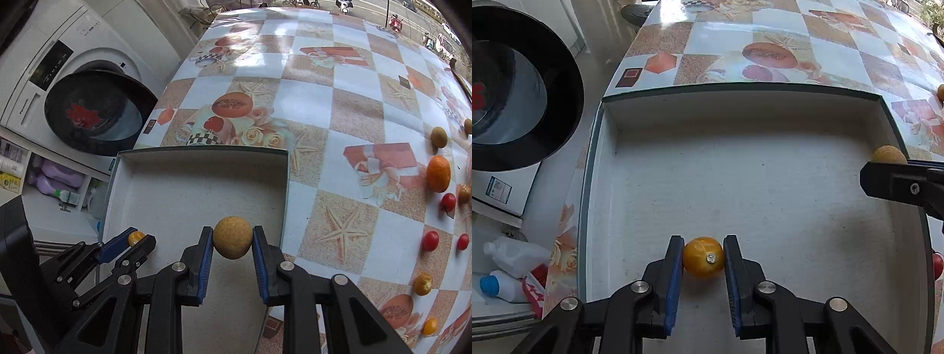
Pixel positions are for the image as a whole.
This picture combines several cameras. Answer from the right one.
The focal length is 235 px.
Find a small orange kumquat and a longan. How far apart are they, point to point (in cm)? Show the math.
Small orange kumquat: pixel (704, 257), depth ≈ 10.7 cm
Longan: pixel (889, 154), depth ≈ 10.3 cm
Difference across the image ≈ 11.8 cm
Depth difference = 10.7 − 10.3 = 0.4 cm
Total distance = √(difference across the image² + depth difference²) = √(11.8² + 0.4²) = 11.8 cm
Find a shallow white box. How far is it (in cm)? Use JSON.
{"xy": [740, 166], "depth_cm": 15.1}
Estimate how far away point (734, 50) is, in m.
0.199
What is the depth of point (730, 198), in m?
0.144
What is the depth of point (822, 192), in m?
0.143
